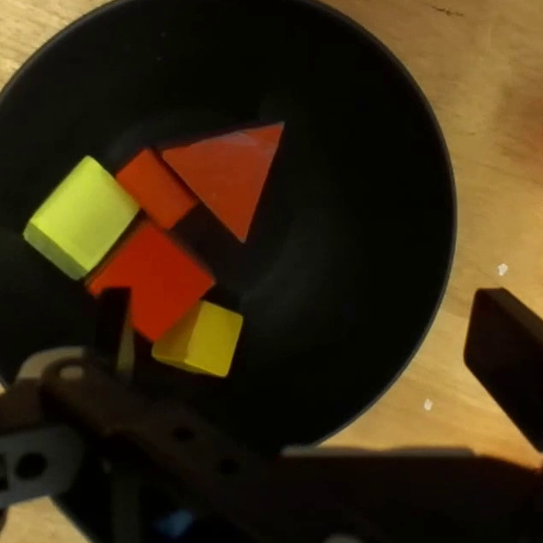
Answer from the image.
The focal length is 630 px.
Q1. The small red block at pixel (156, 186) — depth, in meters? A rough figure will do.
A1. 0.23 m.

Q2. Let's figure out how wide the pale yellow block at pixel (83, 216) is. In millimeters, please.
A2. 40 mm.

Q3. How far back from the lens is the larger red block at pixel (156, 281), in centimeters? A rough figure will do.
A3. 24 cm.

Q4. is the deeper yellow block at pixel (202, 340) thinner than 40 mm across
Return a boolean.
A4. True

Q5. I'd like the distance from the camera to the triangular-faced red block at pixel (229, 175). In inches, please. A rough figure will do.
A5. 9 in.

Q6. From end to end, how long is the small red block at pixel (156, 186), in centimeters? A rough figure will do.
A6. 3 cm.

